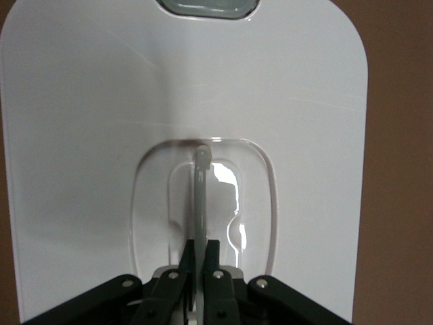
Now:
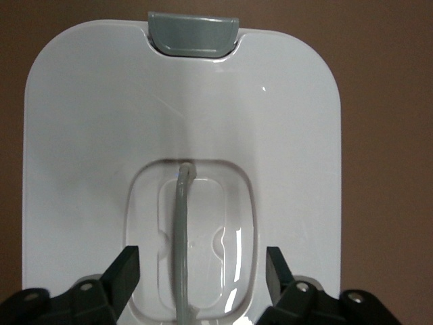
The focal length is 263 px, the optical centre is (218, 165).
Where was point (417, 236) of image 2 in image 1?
[395, 211]
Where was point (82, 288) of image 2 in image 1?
on the gripper
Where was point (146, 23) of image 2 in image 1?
out of view
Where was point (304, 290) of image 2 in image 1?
on the gripper
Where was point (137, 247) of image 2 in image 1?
on the gripper
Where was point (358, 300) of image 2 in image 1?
on the gripper
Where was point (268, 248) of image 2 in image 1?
on the gripper
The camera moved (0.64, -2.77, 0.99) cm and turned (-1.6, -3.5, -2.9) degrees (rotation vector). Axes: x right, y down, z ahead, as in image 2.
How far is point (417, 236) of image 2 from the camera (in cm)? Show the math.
Same point in image 1: (395, 211)
Lens distortion: small
Corrected for the turn = (395, 211) rotated by (1.6, 3.5, 2.9) degrees = (416, 215)
Disparity in y = 215 - 236 = -21 px
Pixels from centre = 215 - 165 = 50 px
Depth = (focal length * move down - pixels from centre * move ahead) / disparity = (263 * (-2.77) - 50 * 0.99) / (-21) = (-728.51 - 49.5) / (-21) = -778.01 / (-21) = 37.0 cm
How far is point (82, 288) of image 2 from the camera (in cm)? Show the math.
Same point in image 1: it moves with the camera, so can't triangulate
Depth: about 10.8 cm
